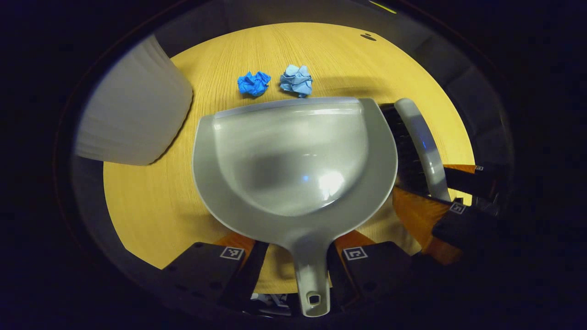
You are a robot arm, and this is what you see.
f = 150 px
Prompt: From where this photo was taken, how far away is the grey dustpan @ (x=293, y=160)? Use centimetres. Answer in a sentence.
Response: In camera coordinates, the grey dustpan @ (x=293, y=160) has a depth of 15 centimetres.

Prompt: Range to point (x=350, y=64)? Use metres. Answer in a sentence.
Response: Measured from the camera, point (x=350, y=64) is 0.18 metres away.

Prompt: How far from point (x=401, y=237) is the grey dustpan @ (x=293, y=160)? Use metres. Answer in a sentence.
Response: The vector from the grey dustpan @ (x=293, y=160) to point (x=401, y=237) has a length of 0.21 metres.

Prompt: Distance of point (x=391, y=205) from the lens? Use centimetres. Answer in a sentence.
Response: The estimated depth of point (x=391, y=205) from the camera is 16 centimetres.

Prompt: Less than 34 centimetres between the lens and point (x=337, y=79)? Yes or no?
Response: Yes

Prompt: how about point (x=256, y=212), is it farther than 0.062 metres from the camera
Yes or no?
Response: Yes

